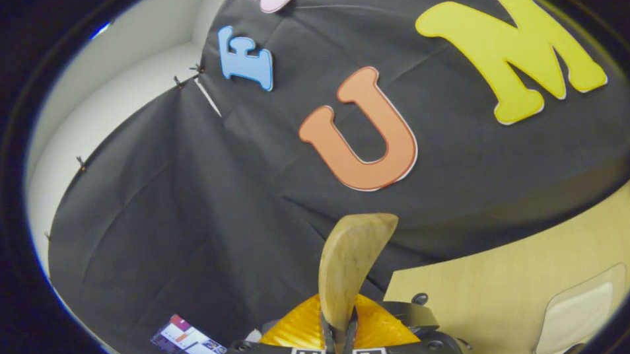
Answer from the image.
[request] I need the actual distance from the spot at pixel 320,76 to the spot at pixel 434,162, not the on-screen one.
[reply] 13.9 in.
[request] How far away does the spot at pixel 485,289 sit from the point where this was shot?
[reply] 13.0 in.
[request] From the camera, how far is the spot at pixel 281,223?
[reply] 31.7 in.
